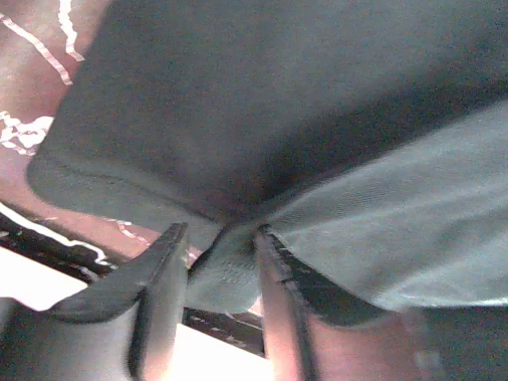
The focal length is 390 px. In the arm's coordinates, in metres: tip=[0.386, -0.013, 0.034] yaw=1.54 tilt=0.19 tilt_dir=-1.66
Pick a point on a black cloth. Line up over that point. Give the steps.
Black cloth: pixel (337, 91)
Going straight down, the gripper lands at: (224, 218)
Gap right in the picture ≈ 0.031 m
Gap up in the picture ≈ 0.055 m
Picture right, in the arm's axes = (cos(yaw), sin(yaw)) = (cos(1.54), sin(1.54)) = (0.031, 1.000)
Picture up, in the arm's axes = (-sin(yaw), cos(yaw)) = (-1.000, 0.031)
Move = gap right * picture right + gap up * picture up = 0.031 * (0.031, 1.000) + 0.055 * (-1.000, 0.031) = (-0.054, 0.033) m
Target = tip + move = (0.386, -0.013) + (-0.054, 0.033) = (0.332, 0.020) m
Distance to move = sqrt((-0.054)^2 + 0.033^2) = 0.063 m
Already lined up (within 0.02 m)? 0.063 >= 0.02, so no
